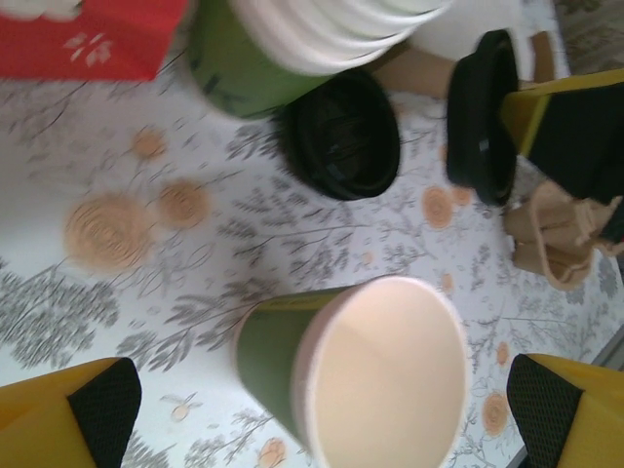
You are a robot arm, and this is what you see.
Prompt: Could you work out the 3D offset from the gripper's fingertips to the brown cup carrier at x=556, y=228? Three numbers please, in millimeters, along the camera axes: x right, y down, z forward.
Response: (262, -41, 319)

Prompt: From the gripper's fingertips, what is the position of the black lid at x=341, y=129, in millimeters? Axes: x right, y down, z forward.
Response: (17, -108, 171)

